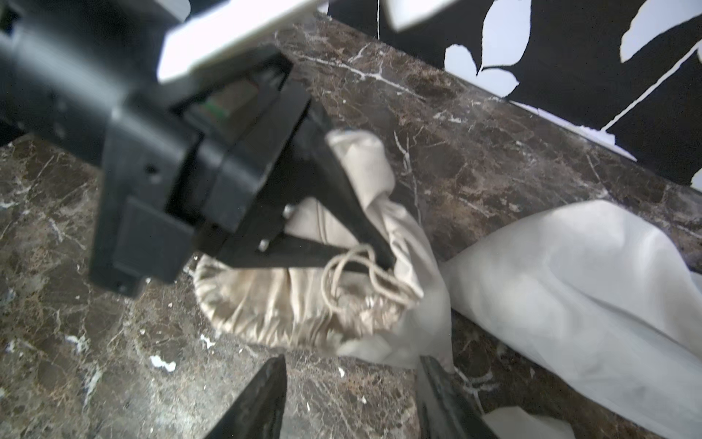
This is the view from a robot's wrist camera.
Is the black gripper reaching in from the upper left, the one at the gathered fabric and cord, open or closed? Its jaws look closed or nearly closed at the tips, by the fabric and cord.
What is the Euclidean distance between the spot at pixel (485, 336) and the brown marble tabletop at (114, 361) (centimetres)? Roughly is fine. approx. 38 centimetres
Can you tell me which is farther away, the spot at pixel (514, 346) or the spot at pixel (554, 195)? the spot at pixel (554, 195)
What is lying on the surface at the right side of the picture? It is a piece of smooth, pale white or cream fabric.
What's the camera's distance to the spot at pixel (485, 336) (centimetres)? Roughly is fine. approx. 25 centimetres
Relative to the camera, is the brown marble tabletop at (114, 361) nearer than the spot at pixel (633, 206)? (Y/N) Y
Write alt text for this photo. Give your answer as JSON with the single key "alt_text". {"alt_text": "A black robot gripper holds a gathered piece of cream satin-like fabric with a cord over a brown marble-patterned surface, with more pale fabric lying to the right."}
